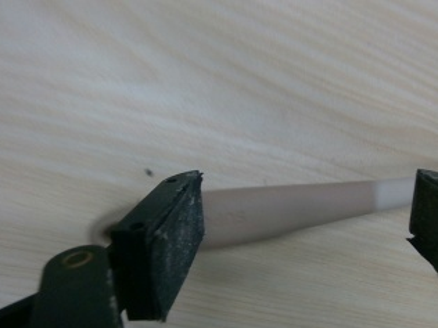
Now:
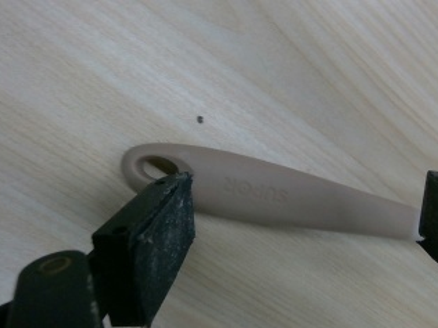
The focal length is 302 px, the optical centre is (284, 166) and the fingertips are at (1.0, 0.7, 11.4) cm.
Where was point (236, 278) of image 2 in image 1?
[231, 299]
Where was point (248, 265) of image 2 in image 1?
[238, 283]
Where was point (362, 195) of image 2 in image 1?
[329, 187]
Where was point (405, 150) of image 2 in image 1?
[352, 128]
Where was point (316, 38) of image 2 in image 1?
[232, 58]
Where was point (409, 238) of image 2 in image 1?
[383, 208]
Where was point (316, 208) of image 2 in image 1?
[282, 213]
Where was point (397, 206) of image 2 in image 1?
[365, 185]
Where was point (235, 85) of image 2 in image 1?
[170, 130]
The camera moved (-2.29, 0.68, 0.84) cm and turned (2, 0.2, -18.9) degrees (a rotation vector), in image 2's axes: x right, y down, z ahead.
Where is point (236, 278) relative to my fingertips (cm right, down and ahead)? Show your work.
Same point in image 1: (231, 299)
Lens distortion: small
Corrected for the turn = (231, 299) rotated by (-2, -0.2, 18.9) degrees = (187, 287)
Disparity in x = 187 - 236 = -49 px
Pixels from centre = 187 - 284 = -97 px
Depth = (focal length * move right - pixels from centre * move ahead) / disparity = (302 * (-2.29) - (-97) * 0.84) / (-49) = (-691.58 - (-81.48)) / (-49) = -610.1 / (-49) = 12.5 cm
Right of the camera = (x - centre x) * depth / focal length = (236 - 284) * 12.5 / 302 = -2.0 cm
Down from the camera = (y - centre y) * depth / focal length = (278 - 166) * 12.5 / 302 = 4.6 cm
From the fingertips = (right, down, depth) - fingertips = (-2.0, 4.6, 12.5) - (1.0, 0.7, 11.4) = (-3.0, 3.9, 1.1) cm
Would closing now pinch that exact spot? no
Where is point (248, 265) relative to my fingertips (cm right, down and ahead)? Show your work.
Same point in image 1: (238, 283)
Lens distortion: small
Corrected for the turn = (238, 283) rotated by (-2, -0.2, 18.9) degrees = (199, 273)
Disparity in x = 199 - 248 = -49 px
Pixels from centre = 199 - 284 = -85 px
Depth = (focal length * move right - pixels from centre * move ahead) / disparity = (302 * (-2.29) - (-85) * 0.84) / (-49) = (-691.58 - (-71.4)) / (-49) = -620.18 / (-49) = 12.7 cm
Right of the camera = (x - centre x) * depth / focal length = (248 - 284) * 12.7 / 302 = -1.5 cm
Down from the camera = (y - centre y) * depth / focal length = (265 - 166) * 12.7 / 302 = 4.2 cm
From the fingertips = (right, down, depth) - fingertips = (-1.5, 4.2, 12.7) - (1.0, 0.7, 11.4) = (-2.5, 3.5, 1.3) cm
Would closing now pinch that exact spot? no
